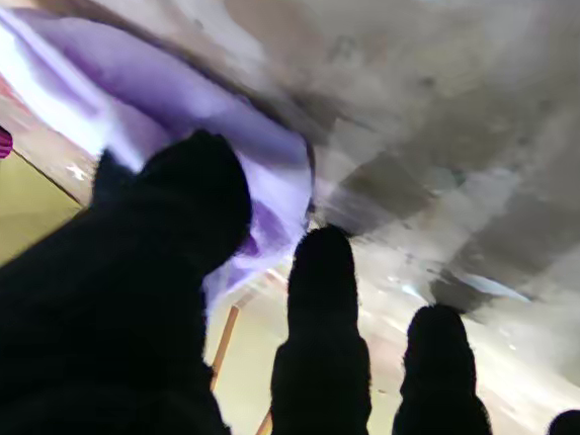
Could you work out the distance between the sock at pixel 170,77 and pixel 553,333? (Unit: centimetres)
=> about 11.0 cm
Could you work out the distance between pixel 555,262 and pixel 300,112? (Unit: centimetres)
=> about 5.8 cm
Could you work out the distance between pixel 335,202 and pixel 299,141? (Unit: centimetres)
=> about 2.9 cm
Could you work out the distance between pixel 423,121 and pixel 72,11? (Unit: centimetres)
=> about 9.1 cm
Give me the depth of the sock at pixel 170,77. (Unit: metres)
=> about 0.123 m
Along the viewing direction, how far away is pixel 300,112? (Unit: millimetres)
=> about 113 mm
